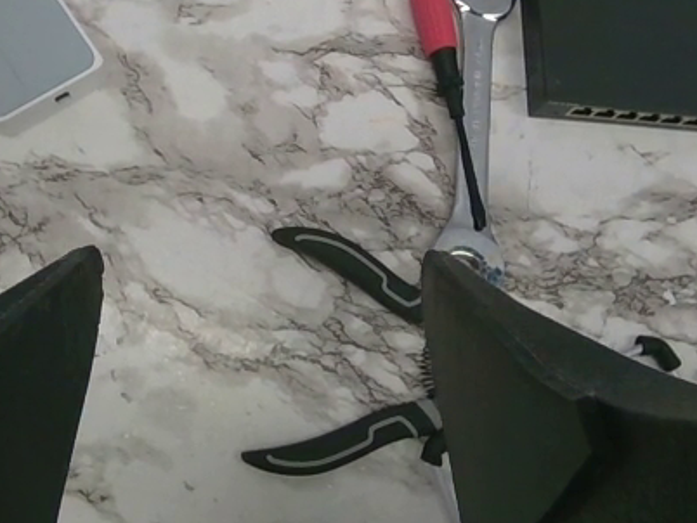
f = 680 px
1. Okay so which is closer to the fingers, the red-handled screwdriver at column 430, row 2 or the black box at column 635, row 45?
the red-handled screwdriver
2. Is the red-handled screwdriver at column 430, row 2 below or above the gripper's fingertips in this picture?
above
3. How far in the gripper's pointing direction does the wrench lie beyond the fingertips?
0.276 m
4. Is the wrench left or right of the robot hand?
right
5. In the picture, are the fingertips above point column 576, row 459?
yes
